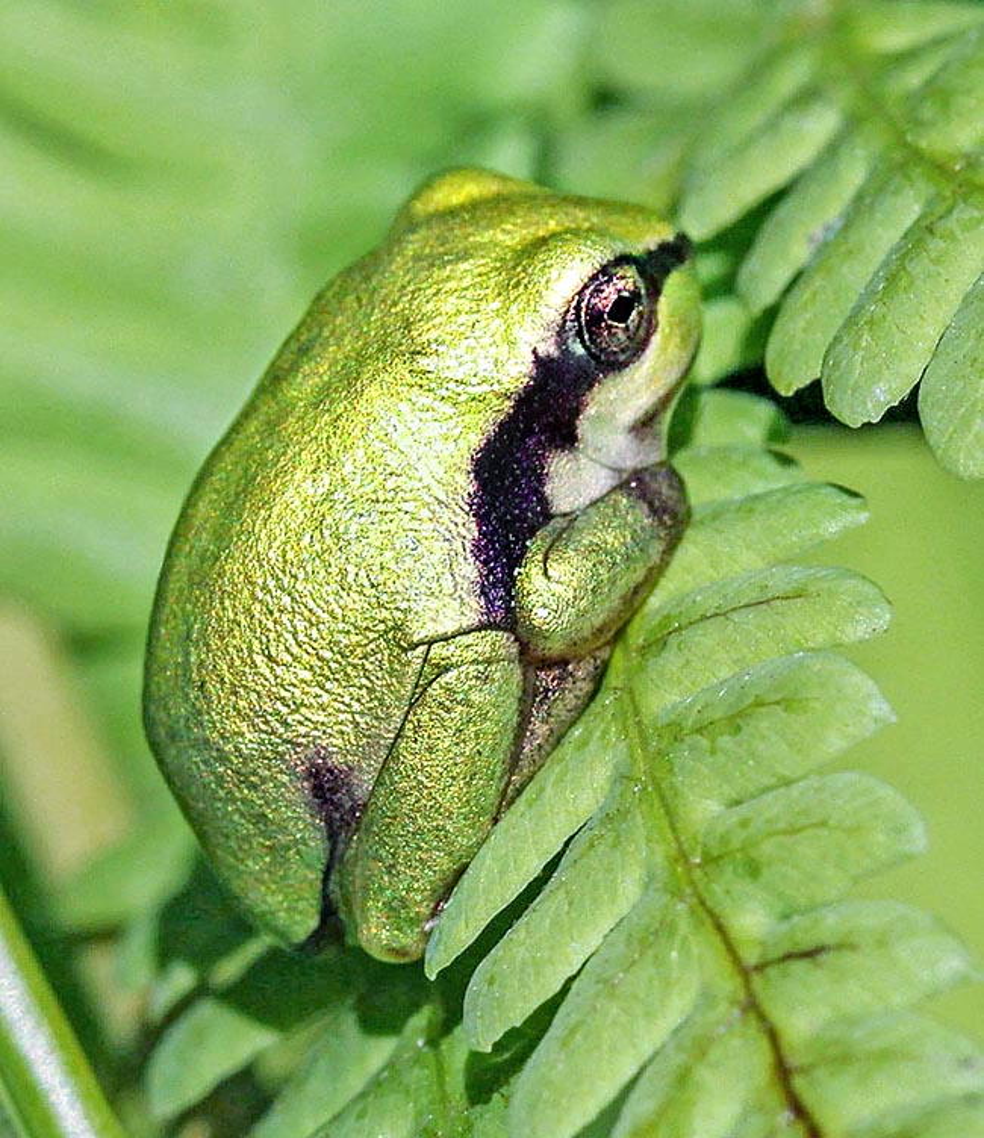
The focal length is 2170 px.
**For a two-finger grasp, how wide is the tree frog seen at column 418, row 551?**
1.1 centimetres

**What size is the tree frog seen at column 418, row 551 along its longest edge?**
2.0 centimetres

